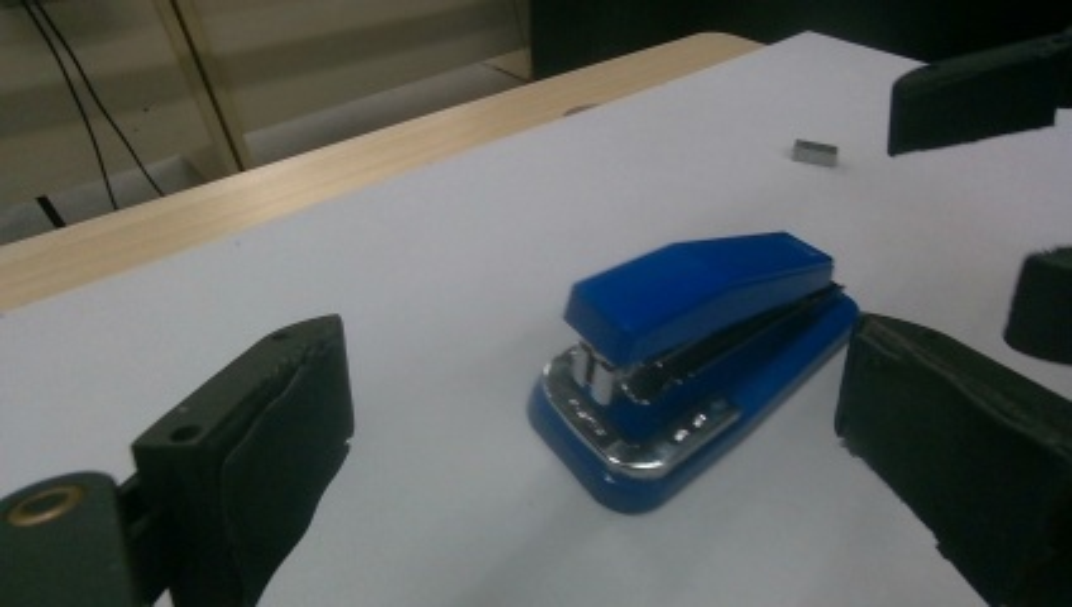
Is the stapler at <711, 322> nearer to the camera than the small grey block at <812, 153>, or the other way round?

The closer one is the stapler.

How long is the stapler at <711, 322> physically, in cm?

I'd say 11.6 centimeters.

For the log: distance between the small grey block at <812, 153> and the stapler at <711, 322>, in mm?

I get 213 millimeters.

